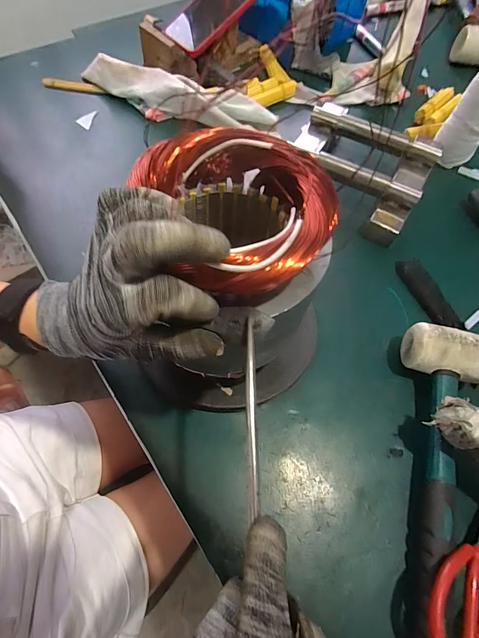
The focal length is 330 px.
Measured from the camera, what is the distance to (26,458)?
39.6cm

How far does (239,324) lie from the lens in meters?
0.208

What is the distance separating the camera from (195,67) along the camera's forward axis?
1.875 ft

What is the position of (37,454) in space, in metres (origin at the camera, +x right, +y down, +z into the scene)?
(-0.276, 0.187, 0.405)

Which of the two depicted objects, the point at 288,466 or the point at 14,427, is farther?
the point at 14,427

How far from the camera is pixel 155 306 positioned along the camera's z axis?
170mm

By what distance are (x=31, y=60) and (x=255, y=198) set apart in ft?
1.913

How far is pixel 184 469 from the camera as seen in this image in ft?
0.952

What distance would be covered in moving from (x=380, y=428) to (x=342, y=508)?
0.086 m

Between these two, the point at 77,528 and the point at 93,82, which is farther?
the point at 93,82

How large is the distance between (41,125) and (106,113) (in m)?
0.098

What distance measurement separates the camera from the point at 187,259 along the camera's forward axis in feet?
0.562

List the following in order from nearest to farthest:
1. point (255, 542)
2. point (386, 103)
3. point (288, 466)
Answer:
point (255, 542)
point (288, 466)
point (386, 103)

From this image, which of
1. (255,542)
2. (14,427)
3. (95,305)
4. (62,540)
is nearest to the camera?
(255,542)

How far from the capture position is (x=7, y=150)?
0.473 m

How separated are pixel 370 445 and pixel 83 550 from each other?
35.9 centimetres

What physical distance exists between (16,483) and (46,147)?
1.539ft

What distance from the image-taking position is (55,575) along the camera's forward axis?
0.329 m

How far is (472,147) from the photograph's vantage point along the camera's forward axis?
1.698 ft

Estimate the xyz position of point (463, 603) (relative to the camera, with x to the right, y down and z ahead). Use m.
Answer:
(0.165, 0.213, 0.240)

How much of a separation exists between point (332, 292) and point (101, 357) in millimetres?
300

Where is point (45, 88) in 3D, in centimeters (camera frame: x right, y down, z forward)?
(-31.4, -36.2, 54.7)

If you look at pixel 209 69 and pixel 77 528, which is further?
pixel 209 69
